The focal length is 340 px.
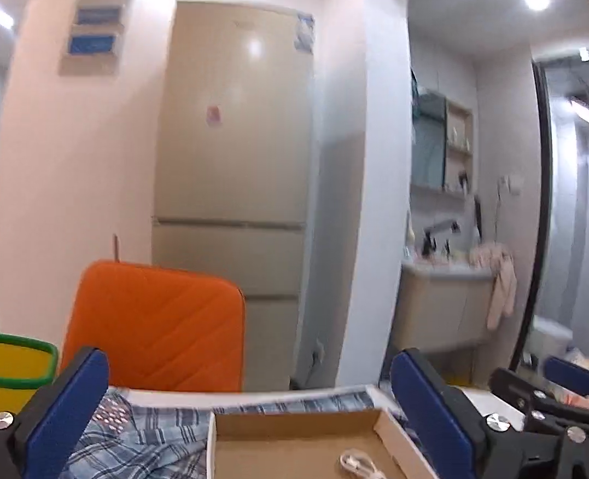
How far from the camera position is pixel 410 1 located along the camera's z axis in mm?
1572

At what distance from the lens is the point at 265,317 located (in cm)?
115.6

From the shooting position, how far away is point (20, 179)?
120.6cm

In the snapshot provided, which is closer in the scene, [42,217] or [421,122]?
[42,217]

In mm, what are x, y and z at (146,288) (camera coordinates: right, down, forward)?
(-264, 87, 557)

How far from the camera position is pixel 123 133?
4.472 feet

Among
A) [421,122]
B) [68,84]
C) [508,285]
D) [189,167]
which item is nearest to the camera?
[189,167]

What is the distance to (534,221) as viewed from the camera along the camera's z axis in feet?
5.422

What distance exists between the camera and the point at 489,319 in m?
1.653

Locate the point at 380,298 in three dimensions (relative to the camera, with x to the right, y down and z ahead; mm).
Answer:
(374, 246, 1396)

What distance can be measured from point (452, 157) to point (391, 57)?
92.0 cm

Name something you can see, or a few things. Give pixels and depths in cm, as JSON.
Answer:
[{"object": "blue plaid shirt", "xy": [134, 478], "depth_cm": 25.2}, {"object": "open cardboard box", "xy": [304, 428], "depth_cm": 39.7}]

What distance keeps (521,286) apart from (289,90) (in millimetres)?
1731

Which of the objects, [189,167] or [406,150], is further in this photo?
[406,150]

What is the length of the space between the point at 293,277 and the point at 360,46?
1048 mm

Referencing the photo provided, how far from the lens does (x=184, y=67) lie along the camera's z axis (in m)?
0.965

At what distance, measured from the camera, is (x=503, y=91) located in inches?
71.49

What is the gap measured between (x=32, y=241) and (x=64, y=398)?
168.8cm
